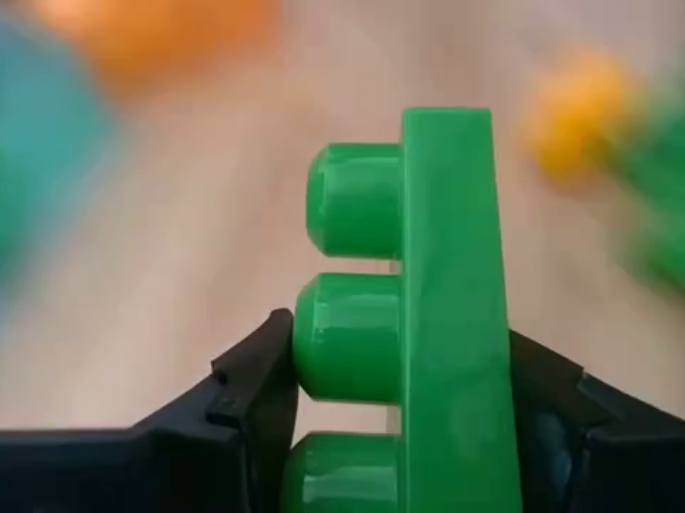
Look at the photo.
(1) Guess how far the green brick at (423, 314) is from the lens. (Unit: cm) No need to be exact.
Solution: Approximately 8cm.
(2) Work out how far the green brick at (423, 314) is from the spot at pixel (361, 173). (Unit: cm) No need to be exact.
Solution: Approximately 3cm.
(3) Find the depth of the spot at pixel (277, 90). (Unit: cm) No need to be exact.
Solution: Approximately 32cm.
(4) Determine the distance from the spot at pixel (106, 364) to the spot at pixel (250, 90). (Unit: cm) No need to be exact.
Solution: Approximately 21cm.
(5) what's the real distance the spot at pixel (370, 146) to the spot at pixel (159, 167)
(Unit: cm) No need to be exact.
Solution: Approximately 25cm.
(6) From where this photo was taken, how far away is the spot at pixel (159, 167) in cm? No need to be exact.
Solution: Approximately 31cm.
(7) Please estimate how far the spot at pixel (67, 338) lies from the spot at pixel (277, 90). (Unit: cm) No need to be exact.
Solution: Approximately 21cm.
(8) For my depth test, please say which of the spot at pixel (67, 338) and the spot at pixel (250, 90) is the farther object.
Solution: The spot at pixel (250, 90).
